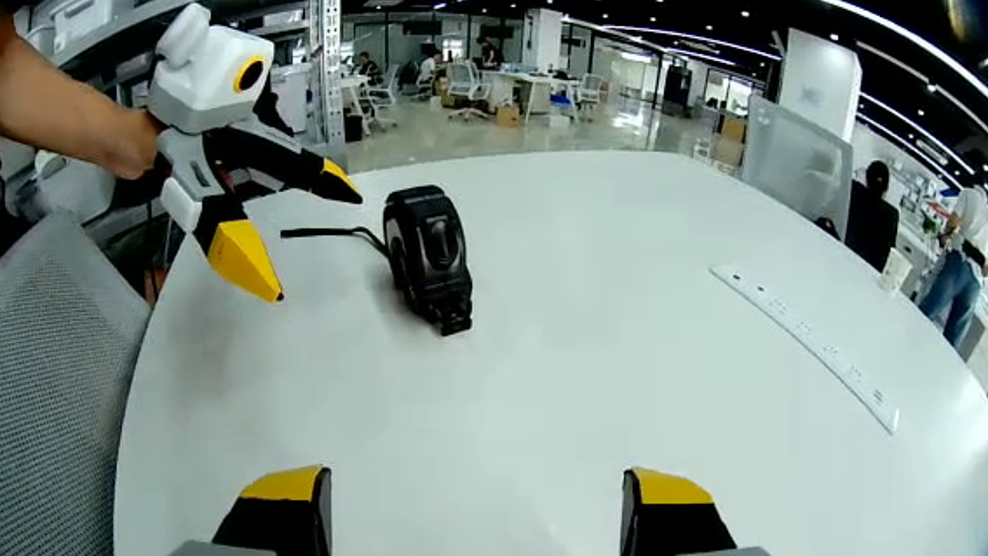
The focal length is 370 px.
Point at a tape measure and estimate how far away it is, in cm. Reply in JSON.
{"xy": [429, 255], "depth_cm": 24.7}
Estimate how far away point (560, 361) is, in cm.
23.1
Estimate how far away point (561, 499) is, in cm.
15.6
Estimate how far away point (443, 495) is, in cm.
15.6
